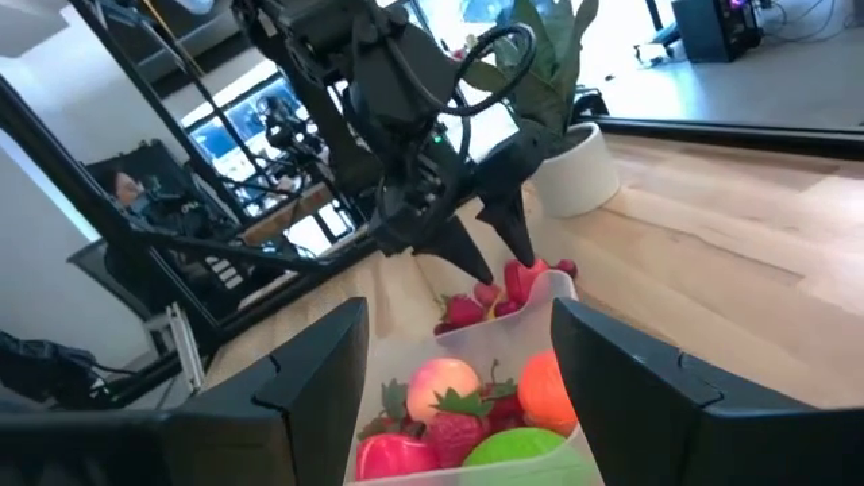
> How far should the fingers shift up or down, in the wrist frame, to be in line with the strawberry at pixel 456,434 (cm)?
Down by 14.7 cm.
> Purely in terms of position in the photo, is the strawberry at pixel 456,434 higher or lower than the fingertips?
Lower.
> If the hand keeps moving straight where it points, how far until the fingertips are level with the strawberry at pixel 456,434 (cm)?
About 11.3 cm.
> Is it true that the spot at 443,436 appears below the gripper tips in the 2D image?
Yes.
